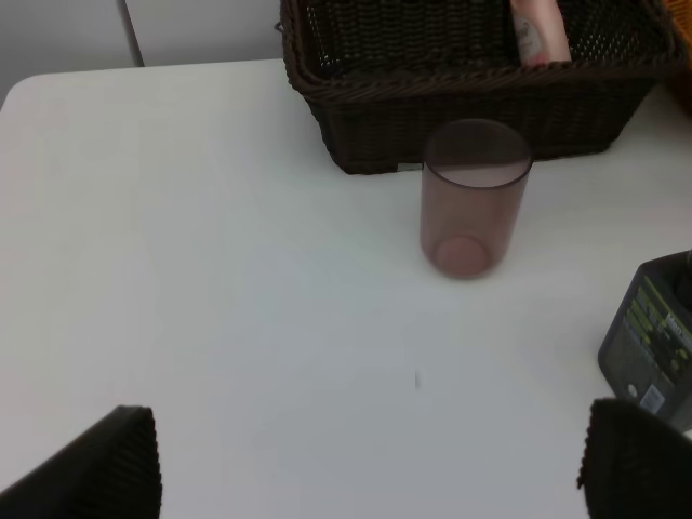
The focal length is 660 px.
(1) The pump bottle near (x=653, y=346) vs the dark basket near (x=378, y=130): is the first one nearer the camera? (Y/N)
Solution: Y
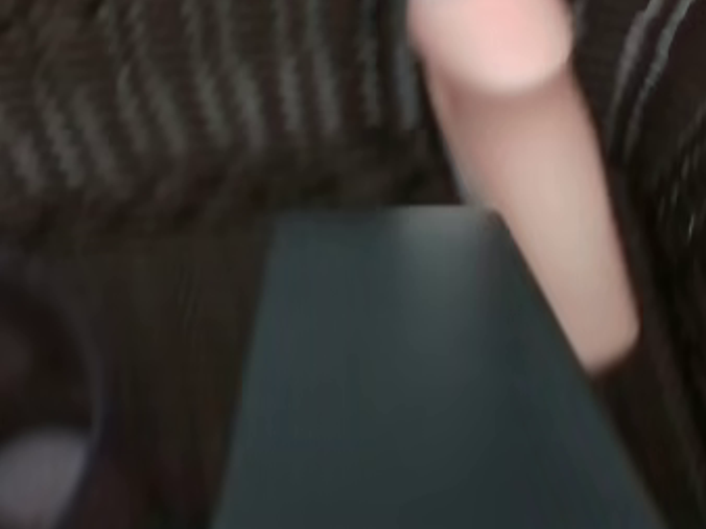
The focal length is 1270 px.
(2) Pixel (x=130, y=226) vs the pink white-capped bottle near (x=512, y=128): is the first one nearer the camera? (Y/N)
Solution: N
